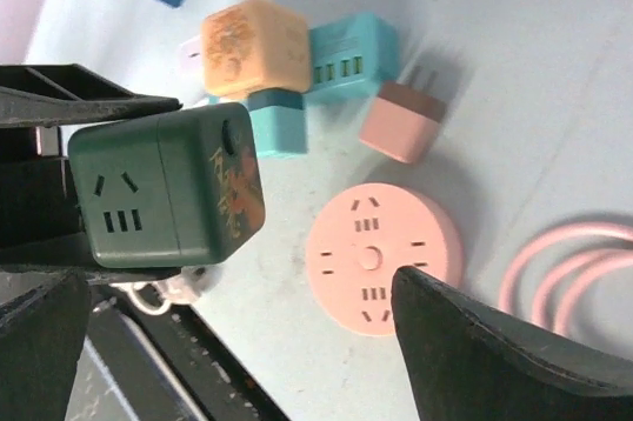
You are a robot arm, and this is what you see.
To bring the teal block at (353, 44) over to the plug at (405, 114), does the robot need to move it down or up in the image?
down
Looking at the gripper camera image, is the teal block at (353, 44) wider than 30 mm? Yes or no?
yes
